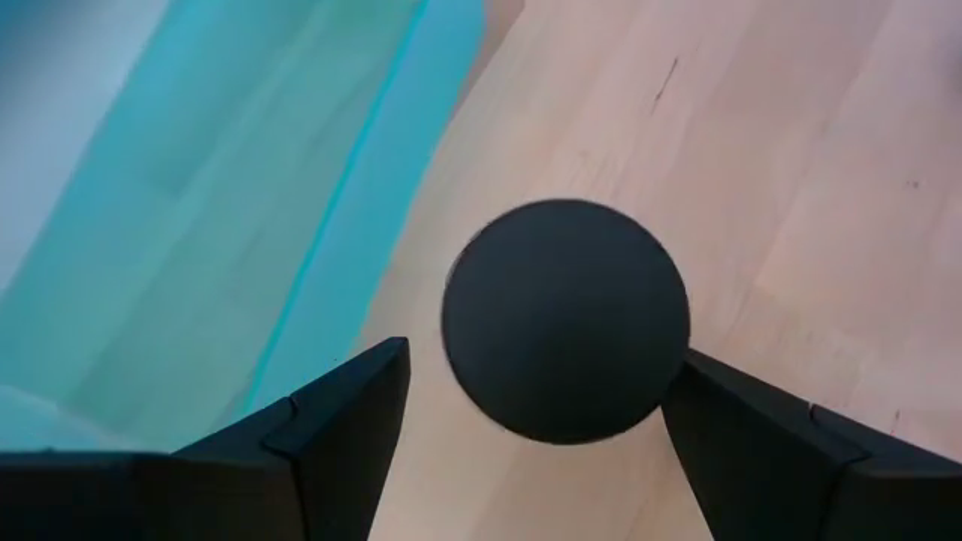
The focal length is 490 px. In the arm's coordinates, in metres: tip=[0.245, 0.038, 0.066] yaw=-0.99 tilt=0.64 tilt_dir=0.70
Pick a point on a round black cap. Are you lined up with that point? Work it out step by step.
Round black cap: at (567, 319)
Where the gripper would land if lowered straight down: (530, 360)
Error right in the picture ≈ 0.007 m
Error up in the picture ≈ 0.004 m
Picture right, in the arm's axes = (cos(yaw), sin(yaw)) = (cos(-0.99), sin(-0.99)) = (0.549, -0.836)
Picture up, in the arm's axes = (-sin(yaw), cos(yaw)) = (0.836, 0.549)
Move = error right × picture right + error up × picture up = 0.007 × (0.549, -0.836) + 0.004 × (0.836, 0.549) = (0.007, -0.004) m
Target = tip + move = (0.245, 0.038) + (0.007, -0.004) = (0.252, 0.034) m
Length of the move = √(0.007² + (-0.004)²) = 0.008 m
Lined up (within 0.02 m)? 0.008 < 0.02, so yes
